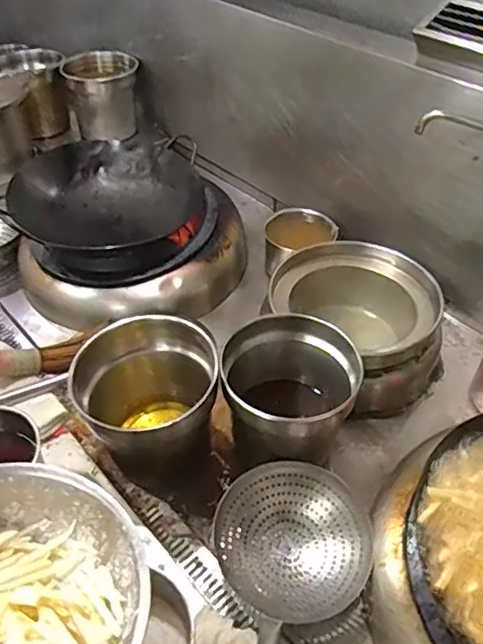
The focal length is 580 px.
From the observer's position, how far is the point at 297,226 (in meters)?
1.388

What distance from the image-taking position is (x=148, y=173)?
4.811 ft

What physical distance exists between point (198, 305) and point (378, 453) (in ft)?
1.682

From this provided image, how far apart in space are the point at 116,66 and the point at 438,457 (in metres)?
1.521

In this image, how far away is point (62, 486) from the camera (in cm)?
69.4

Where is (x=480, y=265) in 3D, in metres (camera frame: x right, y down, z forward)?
(0.470, -0.111, 1.146)

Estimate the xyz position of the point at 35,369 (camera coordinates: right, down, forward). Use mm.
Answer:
(-393, 90, 1095)

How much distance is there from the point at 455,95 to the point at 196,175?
591 millimetres

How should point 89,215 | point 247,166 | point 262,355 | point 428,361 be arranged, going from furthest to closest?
point 247,166
point 89,215
point 428,361
point 262,355

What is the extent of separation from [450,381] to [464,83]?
562 millimetres

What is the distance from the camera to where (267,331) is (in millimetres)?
1015

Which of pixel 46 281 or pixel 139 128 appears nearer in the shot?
pixel 46 281

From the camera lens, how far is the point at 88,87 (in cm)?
168.6

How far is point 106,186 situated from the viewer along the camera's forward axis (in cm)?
144.5

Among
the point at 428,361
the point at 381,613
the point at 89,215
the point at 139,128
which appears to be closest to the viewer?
the point at 381,613

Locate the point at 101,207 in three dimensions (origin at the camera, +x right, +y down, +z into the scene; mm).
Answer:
(-352, -288, 1448)

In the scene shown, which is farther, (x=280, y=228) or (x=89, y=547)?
(x=280, y=228)

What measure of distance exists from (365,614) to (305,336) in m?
0.435

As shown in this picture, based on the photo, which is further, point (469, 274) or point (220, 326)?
point (220, 326)

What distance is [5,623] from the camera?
23.82 inches

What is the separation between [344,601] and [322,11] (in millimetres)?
1214

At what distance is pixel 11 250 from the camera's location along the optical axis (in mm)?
1424

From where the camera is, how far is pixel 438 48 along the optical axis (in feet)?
3.423
